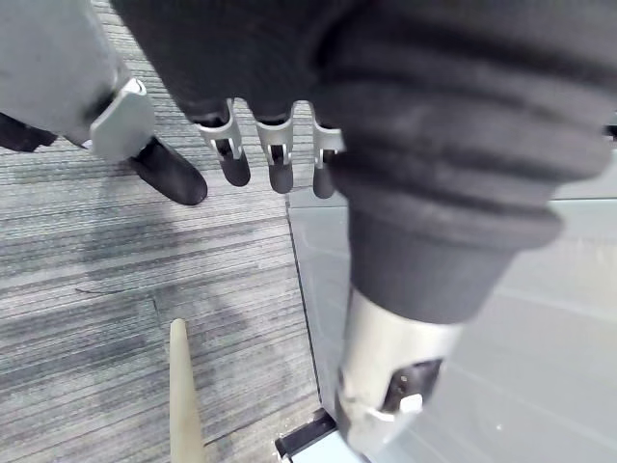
range to the surface at x=56, y=27: 15.7 centimetres
the surface at x=201, y=363 range from camera: 52.6 centimetres
the surface at x=589, y=231 distance from the surface at x=377, y=133: 18.3 centimetres
estimated 3D distance, the surface at x=76, y=49 to the surface at x=56, y=27: 2.2 centimetres
viewer distance to the surface at x=76, y=49: 17.9 centimetres
range to the surface at x=145, y=295: 48.5 centimetres
